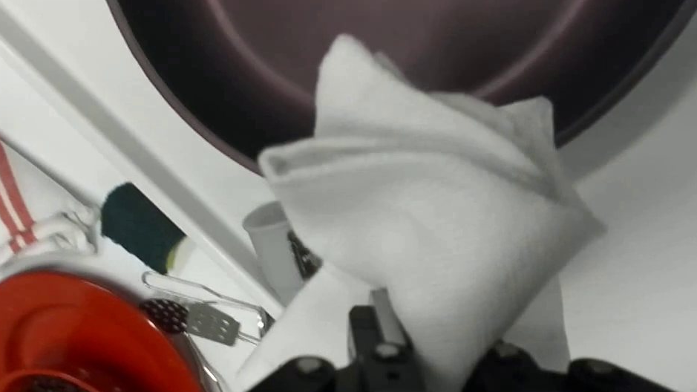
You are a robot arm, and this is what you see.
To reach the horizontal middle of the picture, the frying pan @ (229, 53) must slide right.
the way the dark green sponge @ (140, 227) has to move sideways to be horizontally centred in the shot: right.
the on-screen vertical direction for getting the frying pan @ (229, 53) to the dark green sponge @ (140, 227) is down
